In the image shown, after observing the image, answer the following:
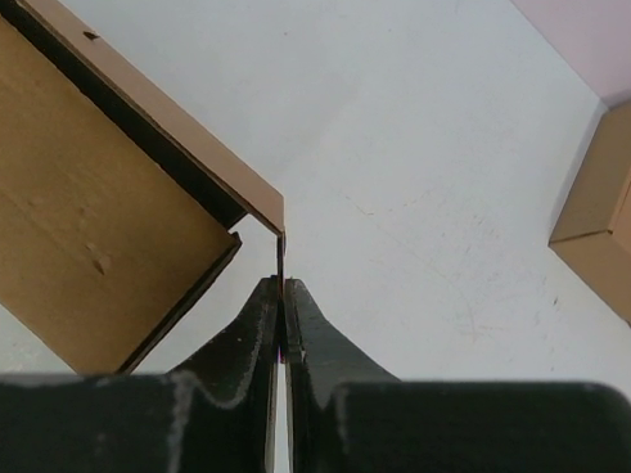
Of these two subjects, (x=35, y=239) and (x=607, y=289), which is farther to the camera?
(x=607, y=289)

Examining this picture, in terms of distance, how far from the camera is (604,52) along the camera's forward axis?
51.6cm

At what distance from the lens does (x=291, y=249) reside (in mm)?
372

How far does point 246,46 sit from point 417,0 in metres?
0.18

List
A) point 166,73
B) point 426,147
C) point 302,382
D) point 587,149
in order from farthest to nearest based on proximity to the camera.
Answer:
point 587,149 → point 426,147 → point 166,73 → point 302,382

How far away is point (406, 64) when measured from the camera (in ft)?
1.48

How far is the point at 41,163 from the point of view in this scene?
0.465 feet

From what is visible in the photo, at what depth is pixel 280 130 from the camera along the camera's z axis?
15.22 inches

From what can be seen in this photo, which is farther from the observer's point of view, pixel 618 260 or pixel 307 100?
pixel 618 260

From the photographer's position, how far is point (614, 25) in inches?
19.37

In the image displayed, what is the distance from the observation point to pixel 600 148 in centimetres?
51.3

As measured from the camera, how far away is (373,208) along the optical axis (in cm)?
40.8

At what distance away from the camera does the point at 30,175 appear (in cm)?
14.0

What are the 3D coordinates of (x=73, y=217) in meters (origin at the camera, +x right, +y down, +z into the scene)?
(-0.071, -0.006, 0.143)

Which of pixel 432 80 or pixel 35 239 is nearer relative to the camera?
pixel 35 239

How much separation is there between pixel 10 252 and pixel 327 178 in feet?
0.92

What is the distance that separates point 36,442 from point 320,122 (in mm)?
387

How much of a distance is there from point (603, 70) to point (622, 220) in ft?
0.61

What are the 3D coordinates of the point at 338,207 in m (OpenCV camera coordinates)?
(0.017, -0.023, 0.395)

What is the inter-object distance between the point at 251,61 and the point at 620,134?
0.37 metres

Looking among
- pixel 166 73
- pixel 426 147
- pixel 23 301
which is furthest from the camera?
pixel 426 147

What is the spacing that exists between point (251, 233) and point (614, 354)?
1.218ft

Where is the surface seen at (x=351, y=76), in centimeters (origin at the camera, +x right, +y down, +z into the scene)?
(3.0, -13.5, 42.4)
